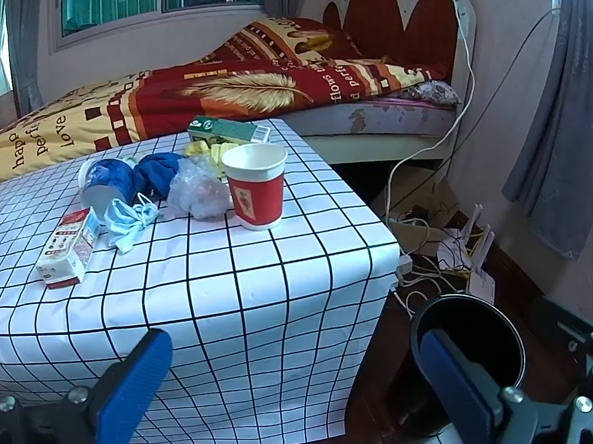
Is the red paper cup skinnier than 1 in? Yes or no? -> No
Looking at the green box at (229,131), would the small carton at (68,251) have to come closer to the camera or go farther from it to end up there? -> Farther
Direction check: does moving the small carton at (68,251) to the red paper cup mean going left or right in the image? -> Right
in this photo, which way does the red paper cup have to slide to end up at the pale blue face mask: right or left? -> Left
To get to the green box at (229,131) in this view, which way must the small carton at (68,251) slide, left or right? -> Right
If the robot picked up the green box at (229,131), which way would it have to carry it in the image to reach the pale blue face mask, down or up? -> Down
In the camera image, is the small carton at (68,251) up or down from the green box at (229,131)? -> Down
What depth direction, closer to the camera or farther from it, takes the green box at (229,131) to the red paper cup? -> Closer
